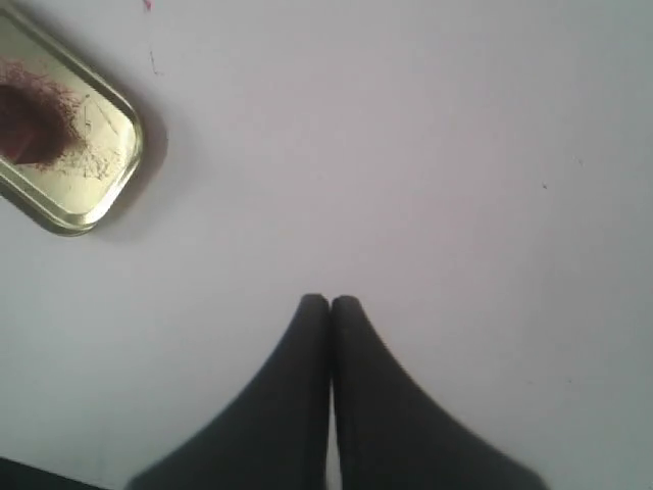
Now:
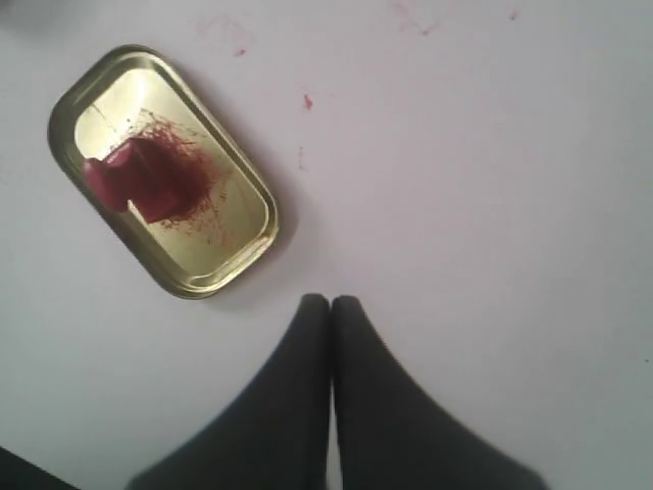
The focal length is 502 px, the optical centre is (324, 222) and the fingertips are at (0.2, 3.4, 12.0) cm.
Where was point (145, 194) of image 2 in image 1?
[9, 139]
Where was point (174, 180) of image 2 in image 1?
[35, 117]
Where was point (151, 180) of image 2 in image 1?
[11, 123]
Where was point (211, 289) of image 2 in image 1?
[92, 221]
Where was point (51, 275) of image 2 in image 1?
out of view
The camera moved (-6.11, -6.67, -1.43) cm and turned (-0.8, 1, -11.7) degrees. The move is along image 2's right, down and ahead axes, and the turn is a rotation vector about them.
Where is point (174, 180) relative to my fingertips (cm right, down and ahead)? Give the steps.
Match in image 1: (35, 117)
Lens distortion: small
With the camera's turn undone = (35, 117) rotated by (0.8, -1, 11.7) degrees = (51, 50)
Disparity in y = 50 - 180 = -130 px
Pixels from centre = 50 - 222 = -172 px
Depth = (focal length · move down - pixels from centre · move ahead) / disparity = (502 · (-6.67) - (-172) · (-1.43)) / (-130) = (-3348.34 - 245.96) / (-130) = -3594.3 / (-130) = 27.6 cm
Right of the camera = (x - centre x) · depth / focal length = (174 - 324) · 27.6 / 502 = -8.2 cm
Down from the camera = (y - centre y) · depth / focal length = (180 - 222) · 27.6 / 502 = -2.3 cm
From the fingertips = (right, down, depth) - fingertips = (-8.2, -2.3, 27.6) - (0.2, 3.4, 12.0) = (-8.4, -5.7, 15.6) cm
Would closing now pinch that exact spot? no
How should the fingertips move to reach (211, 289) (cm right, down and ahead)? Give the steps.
Match in image 1: (92, 221)
Lens distortion: small
With the camera's turn undone = (92, 221) rotated by (0.8, -1, 11.7) degrees = (87, 166)
Disparity in x = 87 - 211 = -124 px
Pixels from centre = 87 - 324 = -237 px
Depth = (focal length · move right - pixels from centre · move ahead) / disparity = (502 · (-6.11) - (-237) · (-1.43)) / (-124) = (-3067.22 - 338.91) / (-124) = -3406.13 / (-124) = 27.5 cm
Right of the camera = (x - centre x) · depth / focal length = (211 - 324) · 27.5 / 502 = -6.2 cm
Down from the camera = (y - centre y) · depth / focal length = (289 - 222) · 27.5 / 502 = 3.7 cm
From the fingertips = (right, down, depth) - fingertips = (-6.2, 3.7, 27.5) - (0.2, 3.4, 12.0) = (-6.4, 0.3, 15.5) cm
Would closing now pinch that exact spot? no
